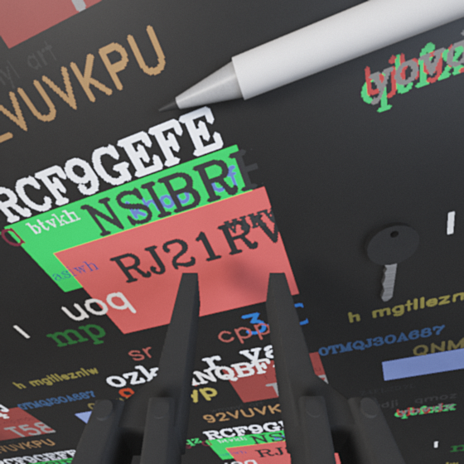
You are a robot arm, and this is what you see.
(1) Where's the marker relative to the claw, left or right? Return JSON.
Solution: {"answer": "right"}
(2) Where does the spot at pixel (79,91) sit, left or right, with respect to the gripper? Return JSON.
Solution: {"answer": "left"}
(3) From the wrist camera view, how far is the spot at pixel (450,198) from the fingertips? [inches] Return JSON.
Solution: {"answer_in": 4.2}
